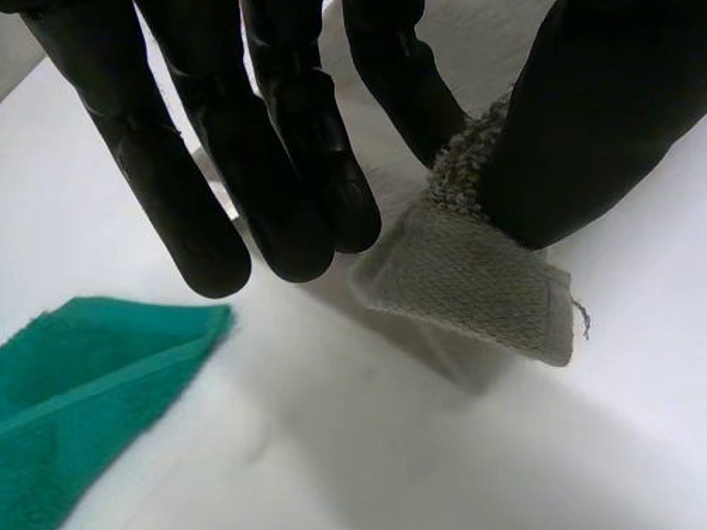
What's the depth of the surface at [288, 499] in this frame?

20.5 cm

Where along the depth axis is the surface at [655, 339], counting from the camera?

17.4 cm

which of the surface at [48, 63] and the surface at [122, 319] does the camera see from farther away

The surface at [48, 63]

